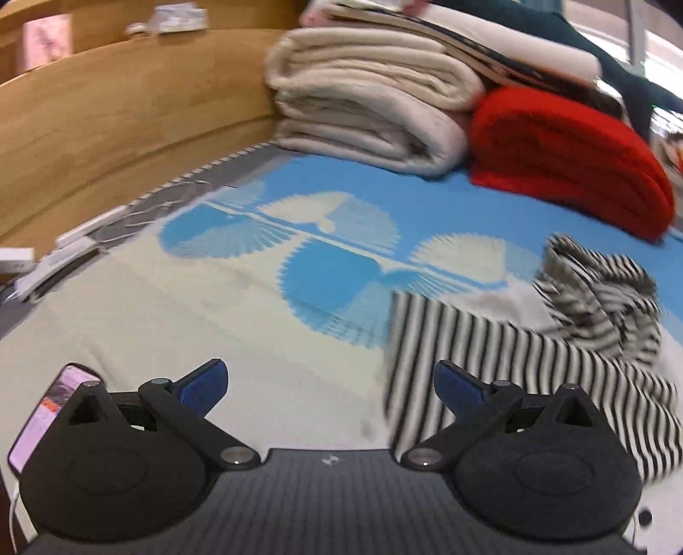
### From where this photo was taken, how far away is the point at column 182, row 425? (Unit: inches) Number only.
2.6

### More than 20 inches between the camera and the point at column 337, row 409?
No.

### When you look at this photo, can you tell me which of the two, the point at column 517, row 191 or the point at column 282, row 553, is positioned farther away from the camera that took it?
point at column 517, row 191

